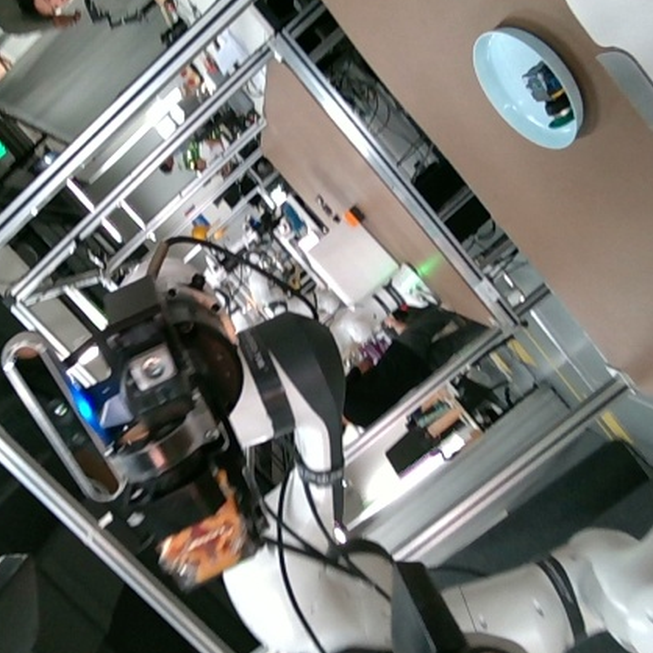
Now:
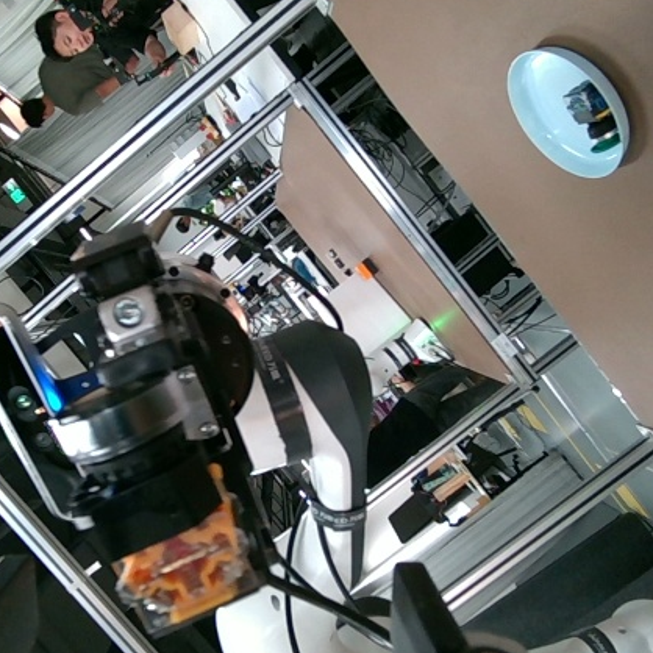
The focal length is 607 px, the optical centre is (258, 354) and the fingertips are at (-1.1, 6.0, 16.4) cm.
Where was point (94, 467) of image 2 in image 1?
[137, 482]
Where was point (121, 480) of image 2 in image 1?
[157, 490]
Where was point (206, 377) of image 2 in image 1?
[207, 390]
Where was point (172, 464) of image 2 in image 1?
[193, 477]
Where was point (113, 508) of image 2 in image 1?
[154, 508]
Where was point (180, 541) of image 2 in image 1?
[201, 527]
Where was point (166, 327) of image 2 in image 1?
[179, 374]
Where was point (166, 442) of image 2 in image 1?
[187, 463]
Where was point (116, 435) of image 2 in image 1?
[154, 464]
